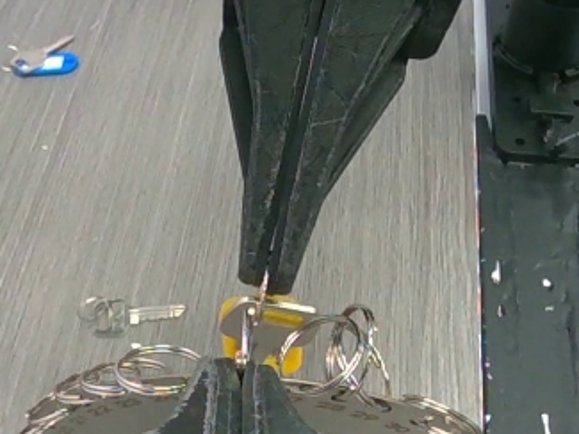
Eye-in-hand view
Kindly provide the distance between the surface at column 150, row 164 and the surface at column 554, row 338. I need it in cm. About 27.0 centimetres, straight-line.
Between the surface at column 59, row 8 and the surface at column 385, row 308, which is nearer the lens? The nearer one is the surface at column 385, row 308.
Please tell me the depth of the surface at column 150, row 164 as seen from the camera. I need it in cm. 46.5 centimetres, roughly.
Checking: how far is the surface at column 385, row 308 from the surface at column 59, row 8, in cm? approx 36.8 centimetres
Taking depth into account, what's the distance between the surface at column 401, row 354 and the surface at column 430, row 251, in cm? Best guess: 7.3 centimetres.
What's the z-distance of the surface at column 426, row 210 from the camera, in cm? Its depth is about 44.1 centimetres.
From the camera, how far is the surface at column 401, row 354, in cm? Around 37.8 centimetres.
